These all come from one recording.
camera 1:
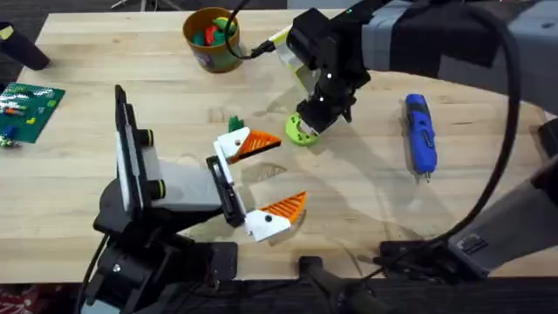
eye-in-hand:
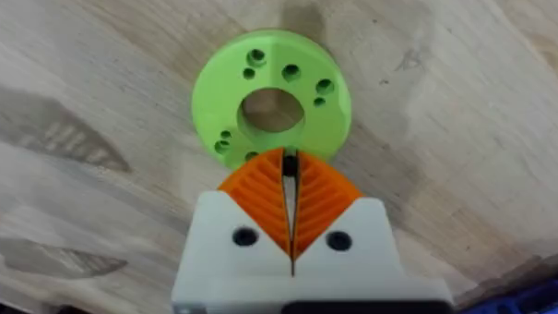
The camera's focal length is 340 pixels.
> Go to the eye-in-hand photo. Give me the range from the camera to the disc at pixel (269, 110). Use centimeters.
20.4 cm
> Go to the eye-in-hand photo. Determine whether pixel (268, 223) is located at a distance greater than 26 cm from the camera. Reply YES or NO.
NO
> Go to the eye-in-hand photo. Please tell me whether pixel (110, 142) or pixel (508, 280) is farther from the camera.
Pixel (508, 280)
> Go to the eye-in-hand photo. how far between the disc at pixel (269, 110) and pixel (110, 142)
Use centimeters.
10.7 cm
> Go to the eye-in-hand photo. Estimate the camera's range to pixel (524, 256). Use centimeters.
27.0 cm
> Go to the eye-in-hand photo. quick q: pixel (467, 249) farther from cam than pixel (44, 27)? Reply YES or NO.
YES
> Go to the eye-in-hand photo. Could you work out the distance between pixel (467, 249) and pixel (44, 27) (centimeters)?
32.4 cm
